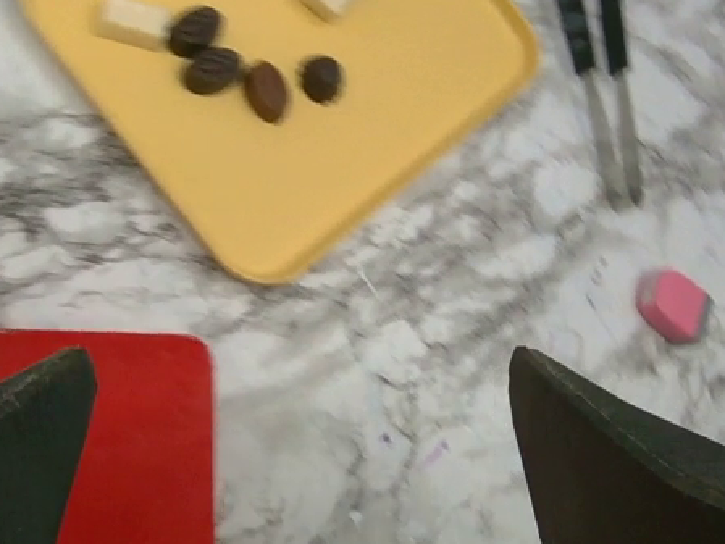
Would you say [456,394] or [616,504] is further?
[456,394]

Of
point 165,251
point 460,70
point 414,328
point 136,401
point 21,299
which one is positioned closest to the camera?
point 136,401

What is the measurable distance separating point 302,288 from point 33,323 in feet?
0.473

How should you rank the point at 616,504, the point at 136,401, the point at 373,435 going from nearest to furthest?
the point at 616,504 → the point at 136,401 → the point at 373,435

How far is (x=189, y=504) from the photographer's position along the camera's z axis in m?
0.281

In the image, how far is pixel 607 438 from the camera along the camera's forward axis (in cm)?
9.9

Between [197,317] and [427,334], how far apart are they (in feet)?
0.469

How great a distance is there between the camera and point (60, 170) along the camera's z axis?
0.351 metres

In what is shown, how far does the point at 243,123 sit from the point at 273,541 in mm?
232

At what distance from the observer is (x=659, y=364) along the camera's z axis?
52.3cm

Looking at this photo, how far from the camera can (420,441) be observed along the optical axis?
0.414m

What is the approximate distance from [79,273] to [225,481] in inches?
5.07

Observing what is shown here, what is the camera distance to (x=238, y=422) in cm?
36.5

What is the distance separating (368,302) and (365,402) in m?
0.059

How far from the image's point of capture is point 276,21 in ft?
1.413

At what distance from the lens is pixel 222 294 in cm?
37.7

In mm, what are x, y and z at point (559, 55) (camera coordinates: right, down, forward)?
(152, -168, 551)

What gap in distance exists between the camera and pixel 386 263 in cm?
43.1

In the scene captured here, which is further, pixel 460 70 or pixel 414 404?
pixel 460 70

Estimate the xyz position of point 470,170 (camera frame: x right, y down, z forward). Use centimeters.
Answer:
(7.3, -6.9, 48.1)

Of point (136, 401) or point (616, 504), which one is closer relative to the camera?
point (616, 504)

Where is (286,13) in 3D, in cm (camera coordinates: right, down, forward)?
(-4.8, -16.1, 43.5)

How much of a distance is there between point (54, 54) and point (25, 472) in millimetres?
312
